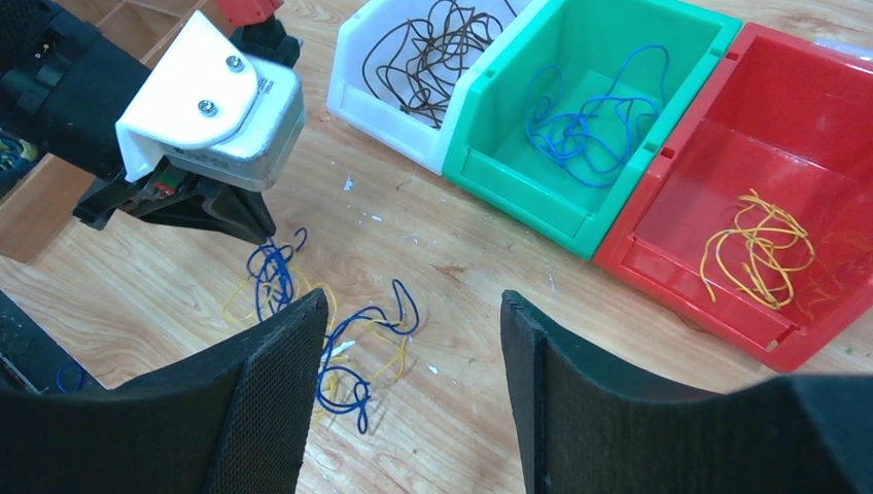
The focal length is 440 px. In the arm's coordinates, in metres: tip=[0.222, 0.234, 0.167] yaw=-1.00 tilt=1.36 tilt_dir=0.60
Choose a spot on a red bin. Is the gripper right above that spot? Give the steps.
Red bin: at (771, 136)
Where the gripper would land: (453, 387)
Error right in the picture ≈ 0.238 m
Error up in the picture ≈ 0.171 m
Picture right, in the arm's axes = (cos(yaw), sin(yaw)) = (cos(-1.00), sin(-1.00)) = (0.540, -0.841)
Picture up, in the arm's axes = (-sin(yaw), cos(yaw)) = (0.841, 0.540)
Move = error right * picture right + error up * picture up = 0.238 * (0.540, -0.841) + 0.171 * (0.841, 0.540) = (0.272, -0.108) m
New position = tip + move = (0.222, 0.234) + (0.272, -0.108) = (0.494, 0.126) m
Distance to move = sqrt(0.272^2 + (-0.108)^2) = 0.293 m
Lined up (within 0.02 m)? 0.293 >= 0.02, so no
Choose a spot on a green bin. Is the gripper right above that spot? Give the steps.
Green bin: at (583, 35)
Where the gripper would land: (453, 387)
Error right in the picture ≈ 0.111 m
Error up in the picture ≈ 0.262 m
Picture right, in the arm's axes = (cos(yaw), sin(yaw)) = (cos(-1.00), sin(-1.00)) = (0.540, -0.841)
Picture up, in the arm's axes = (-sin(yaw), cos(yaw)) = (0.841, 0.540)
Move = error right * picture right + error up * picture up = 0.111 * (0.540, -0.841) + 0.262 * (0.841, 0.540) = (0.280, 0.048) m
New position = tip + move = (0.222, 0.234) + (0.280, 0.048) = (0.502, 0.282) m
Distance to move = sqrt(0.280^2 + 0.048^2) = 0.284 m
Lined up (within 0.02 m)? 0.284 >= 0.02, so no
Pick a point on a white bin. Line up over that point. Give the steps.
White bin: at (398, 129)
Where the gripper would land: (453, 387)
Error right in the picture ≈ -0.035 m
Error up in the picture ≈ 0.181 m
Picture right, in the arm's axes = (cos(yaw), sin(yaw)) = (cos(-1.00), sin(-1.00)) = (0.540, -0.841)
Picture up, in the arm's axes = (-sin(yaw), cos(yaw)) = (0.841, 0.540)
Move = error right * picture right + error up * picture up = -0.035 * (0.540, -0.841) + 0.181 * (0.841, 0.540) = (0.133, 0.127) m
New position = tip + move = (0.222, 0.234) + (0.133, 0.127) = (0.355, 0.361) m
Distance to move = sqrt(0.133^2 + 0.127^2) = 0.184 m
Lined up already (within 0.02 m)? 0.184 >= 0.02, so no
